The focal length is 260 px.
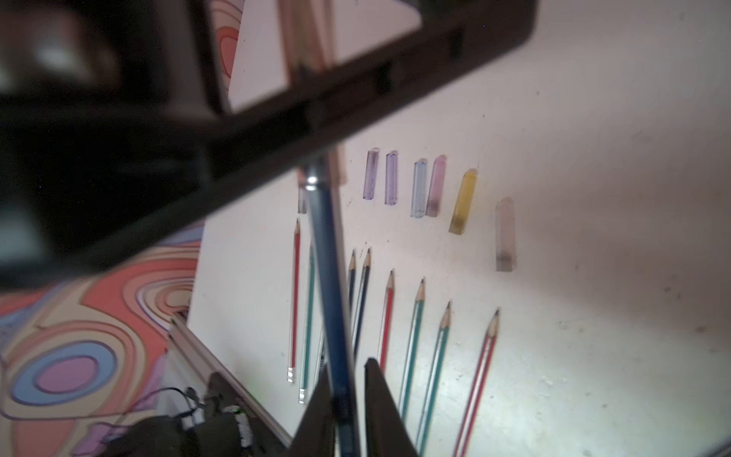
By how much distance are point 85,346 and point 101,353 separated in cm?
2.7

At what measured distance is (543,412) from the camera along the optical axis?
0.552 feet

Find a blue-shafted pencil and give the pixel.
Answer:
(328, 269)

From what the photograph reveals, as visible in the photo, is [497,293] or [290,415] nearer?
[497,293]

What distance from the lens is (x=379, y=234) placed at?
26.3cm

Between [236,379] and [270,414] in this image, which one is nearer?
[270,414]

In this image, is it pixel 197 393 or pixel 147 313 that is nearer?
pixel 197 393

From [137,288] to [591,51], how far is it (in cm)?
70.3

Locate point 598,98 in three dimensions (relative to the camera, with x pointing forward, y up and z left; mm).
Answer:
(174, 83, -168)

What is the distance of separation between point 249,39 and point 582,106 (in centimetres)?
55.6

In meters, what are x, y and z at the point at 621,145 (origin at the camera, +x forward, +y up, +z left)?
(0.164, 0.050, -0.173)

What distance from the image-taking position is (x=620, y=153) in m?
0.16

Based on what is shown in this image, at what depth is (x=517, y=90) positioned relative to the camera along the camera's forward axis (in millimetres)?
205

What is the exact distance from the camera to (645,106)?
0.525 ft

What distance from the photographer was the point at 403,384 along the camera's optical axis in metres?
0.23

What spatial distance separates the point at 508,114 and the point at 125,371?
736 mm

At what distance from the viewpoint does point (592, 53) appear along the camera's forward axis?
180 mm

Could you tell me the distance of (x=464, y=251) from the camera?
0.21 metres
